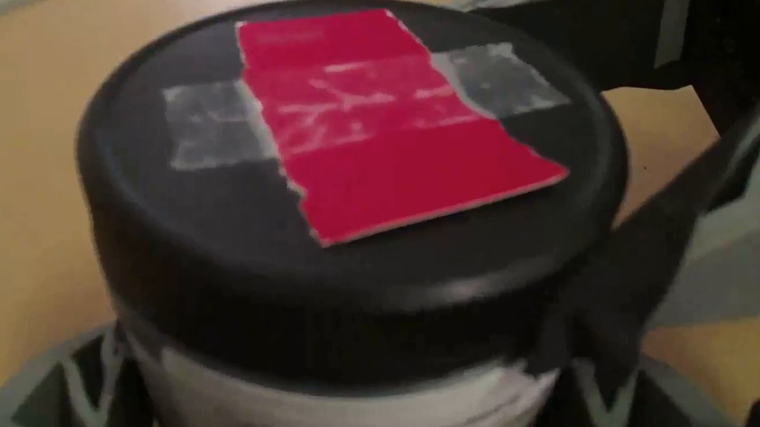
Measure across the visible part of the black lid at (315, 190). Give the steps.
Physical size ≈ 6.1 cm
Edges: (80, 177), (616, 207)
Apparent size = √((616 - 80)² + (207 - 177)²) = 537 px
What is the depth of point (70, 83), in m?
0.24
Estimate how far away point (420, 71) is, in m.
0.08
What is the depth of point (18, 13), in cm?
29.9
